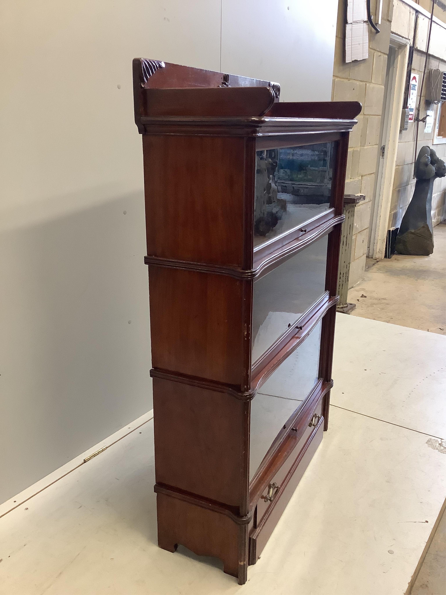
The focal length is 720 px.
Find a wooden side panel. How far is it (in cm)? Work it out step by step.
Location: (200, 441)
Opposite edges: (170, 380), (237, 512)
Apparent span = √((237 − 170)² + (512 − 380)²) = 148 px
Actual span ≈ 41.7 cm
Depth = focal length × actual span / apparent span = 720 × 41.7 / 148 = 202.9 cm
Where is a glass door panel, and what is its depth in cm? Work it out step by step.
Location: (282, 396)
Opposite edges: (249, 478), (320, 321)
Apparent span = √((320 − 249)² + (478 − 321)²) = 172 px
Actual span ≈ 55.2 cm
Depth = focal length × actual span / apparent span = 720 × 55.2 / 172 = 231.1 cm
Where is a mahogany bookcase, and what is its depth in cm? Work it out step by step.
Location: (237, 297)
Opposite edges: (240, 79), (240, 583)
Apparent span = 583 − 79 = 504 px
Actual span ≈ 139.6 cm
Depth = focal length × actual span / apparent span = 720 × 139.6 / 504 = 199.4 cm
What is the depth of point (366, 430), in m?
2.783
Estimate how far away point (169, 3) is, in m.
2.535
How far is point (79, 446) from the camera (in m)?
2.558
